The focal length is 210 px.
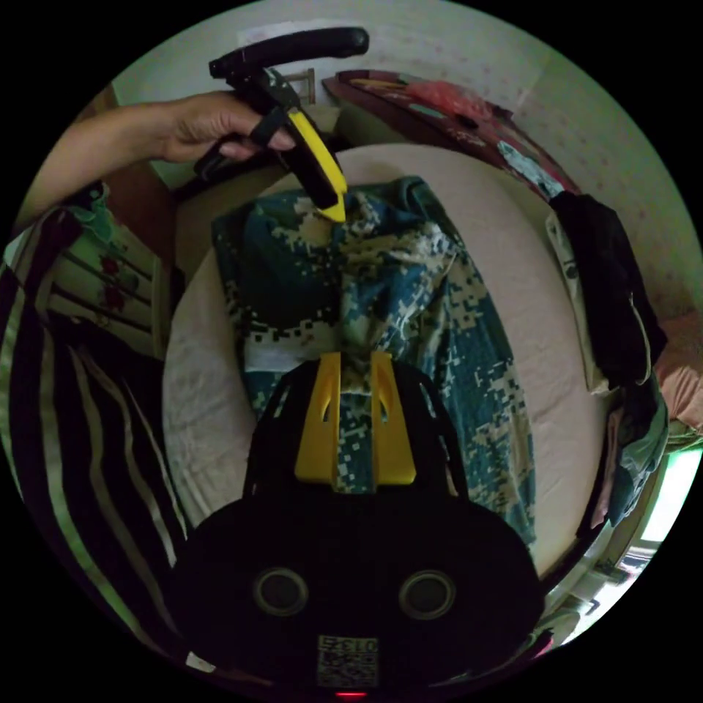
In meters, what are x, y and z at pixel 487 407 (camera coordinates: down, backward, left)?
(0.063, -0.216, -0.165)

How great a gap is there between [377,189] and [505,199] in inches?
13.04

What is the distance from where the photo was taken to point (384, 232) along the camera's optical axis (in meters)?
0.222

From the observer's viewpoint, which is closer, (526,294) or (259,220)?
(259,220)

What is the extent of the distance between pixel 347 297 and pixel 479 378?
0.594 feet

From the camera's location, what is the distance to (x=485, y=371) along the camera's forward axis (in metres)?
0.223

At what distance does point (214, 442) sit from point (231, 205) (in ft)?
5.816

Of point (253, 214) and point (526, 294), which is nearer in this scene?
point (253, 214)

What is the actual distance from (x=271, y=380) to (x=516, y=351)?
0.320 meters

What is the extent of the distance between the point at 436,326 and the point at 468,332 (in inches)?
2.02

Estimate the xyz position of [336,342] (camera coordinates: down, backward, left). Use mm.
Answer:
(-14, -204, 17)

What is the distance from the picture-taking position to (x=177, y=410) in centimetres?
19.2

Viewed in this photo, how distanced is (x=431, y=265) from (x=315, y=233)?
14.8 centimetres

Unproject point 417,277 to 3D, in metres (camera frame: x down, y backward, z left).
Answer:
(-0.086, -0.207, -0.069)

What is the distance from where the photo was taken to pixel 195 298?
0.211 m

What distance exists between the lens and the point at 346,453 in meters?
0.195

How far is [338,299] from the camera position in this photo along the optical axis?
0.208 meters

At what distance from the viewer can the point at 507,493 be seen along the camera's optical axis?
0.198m

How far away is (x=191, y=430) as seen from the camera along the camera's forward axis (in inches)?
7.49

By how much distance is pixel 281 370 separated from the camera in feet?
0.635
